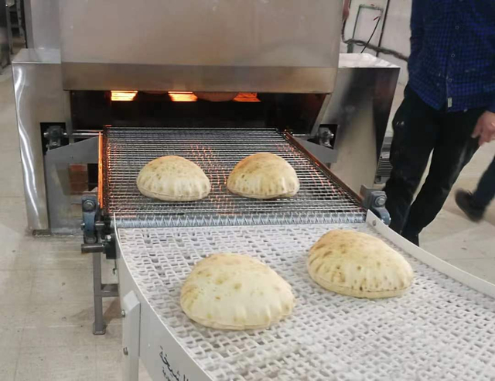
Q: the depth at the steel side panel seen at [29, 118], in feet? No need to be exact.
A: 8 ft, roughly.
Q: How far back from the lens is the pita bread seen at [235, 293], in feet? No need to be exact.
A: Estimated at 5 ft.
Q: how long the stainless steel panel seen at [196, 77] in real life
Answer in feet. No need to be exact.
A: Around 3 ft long.
